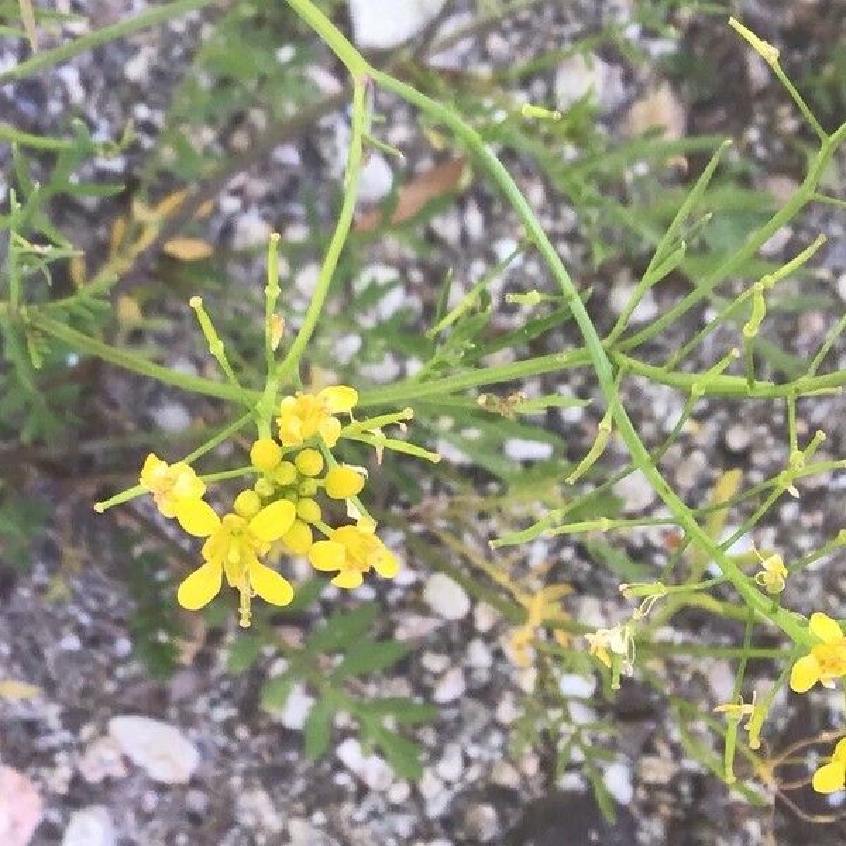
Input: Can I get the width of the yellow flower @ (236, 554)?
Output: About 0.6in
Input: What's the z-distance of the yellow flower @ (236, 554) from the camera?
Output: About 7.7in
